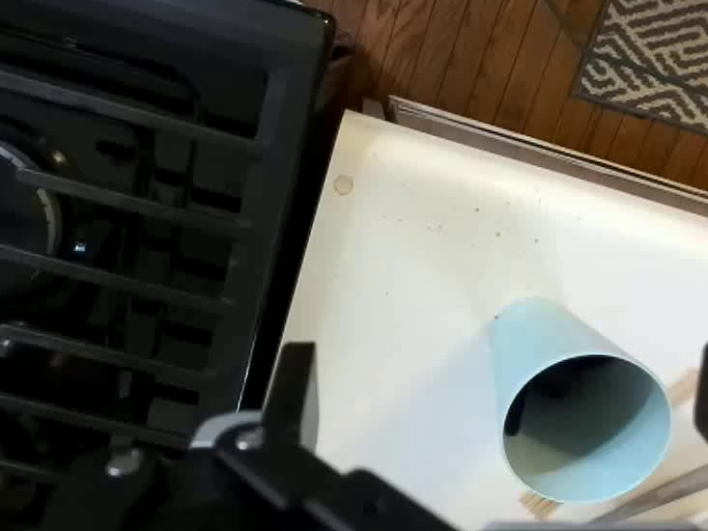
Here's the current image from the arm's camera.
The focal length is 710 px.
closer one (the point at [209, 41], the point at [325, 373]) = The point at [209, 41]
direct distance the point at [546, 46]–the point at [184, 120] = 1.07 meters
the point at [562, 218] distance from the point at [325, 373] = 0.19 meters
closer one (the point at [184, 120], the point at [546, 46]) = The point at [184, 120]
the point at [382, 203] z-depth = 0.46 meters
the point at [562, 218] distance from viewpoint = 0.46 meters
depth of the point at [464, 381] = 0.49 meters
